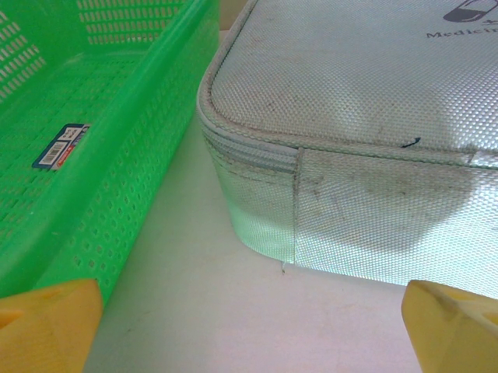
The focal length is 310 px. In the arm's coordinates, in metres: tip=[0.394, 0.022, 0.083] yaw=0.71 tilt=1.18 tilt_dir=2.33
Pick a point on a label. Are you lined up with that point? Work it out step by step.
Label: pixel (56, 153)
Going straight down, the gripper lands at: (267, 349)
Offset right in the picture ≈ -0.171 m
Offset up in the picture ≈ 0.149 m
Picture right, in the arm's axes = (cos(yaw), sin(yaw)) = (cos(0.71), sin(0.71)) = (0.758, 0.652)
Picture up, in the arm's axes = (-sin(yaw), cos(yaw)) = (-0.652, 0.758)
Move = offset right × picture right + offset up × picture up = -0.171 × (0.758, 0.652) + 0.149 × (-0.652, 0.758) = (-0.227, 0.001) m
Goal = tip + move = (0.394, 0.022) + (-0.227, 0.001) = (0.167, 0.023) m
Length of the move = √((-0.227)² + 0.001²) = 0.227 m
Lined up (within 0.02 m)? 0.227 ≥ 0.02, so no
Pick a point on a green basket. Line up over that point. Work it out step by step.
Green basket: pixel (97, 62)
Going straight down, the gripper lands at: (267, 349)
Offset right in the picture ≈ -0.184 m
Offset up in the picture ≈ 0.298 m
Picture right, in the arm's axes = (cos(yaw), sin(yaw)) = (cos(0.71), sin(0.71)) = (0.758, 0.652)
Picture up, in the arm's axes = (-sin(yaw), cos(yaw)) = (-0.652, 0.758)
Move = offset right × picture right + offset up × picture up = -0.184 × (0.758, 0.652) + 0.298 × (-0.652, 0.758) = (-0.334, 0.106) m
Goal = tip + move = (0.394, 0.022) + (-0.334, 0.106) = (0.060, 0.128) m
Length of the move = √((-0.334)² + 0.106²) = 0.350 m
Already lined up (within 0.02 m)? 0.350 ≥ 0.02, so no
